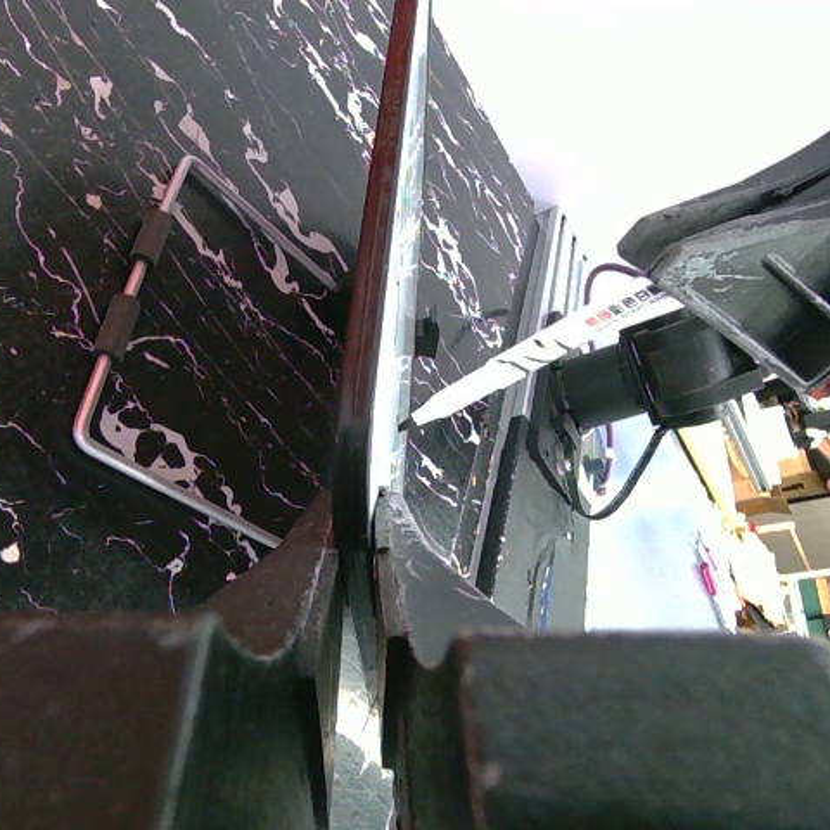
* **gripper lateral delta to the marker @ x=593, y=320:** 7.4 centimeters right.
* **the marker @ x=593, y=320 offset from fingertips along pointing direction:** 7.9 centimeters.
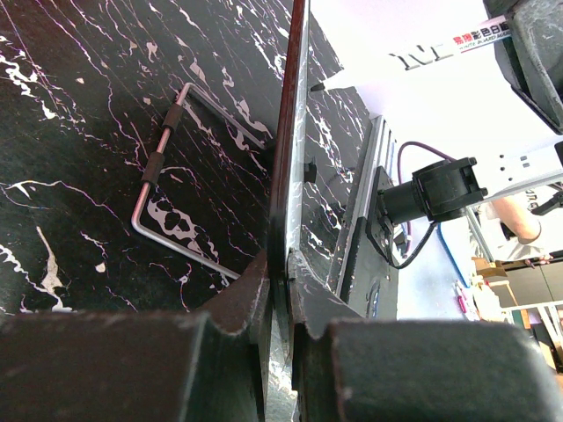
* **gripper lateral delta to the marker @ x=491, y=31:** 9.7 centimeters right.
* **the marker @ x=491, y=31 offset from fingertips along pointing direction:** 8.3 centimeters.
